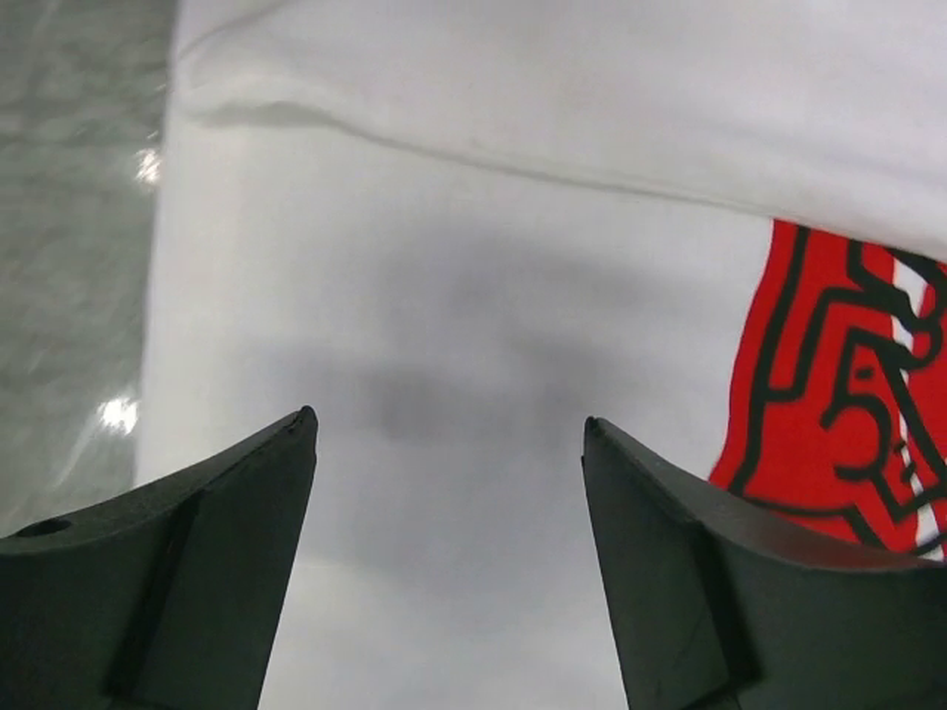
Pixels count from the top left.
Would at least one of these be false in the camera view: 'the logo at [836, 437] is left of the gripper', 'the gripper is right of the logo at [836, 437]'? Yes
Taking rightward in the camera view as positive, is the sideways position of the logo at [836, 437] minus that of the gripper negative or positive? Positive
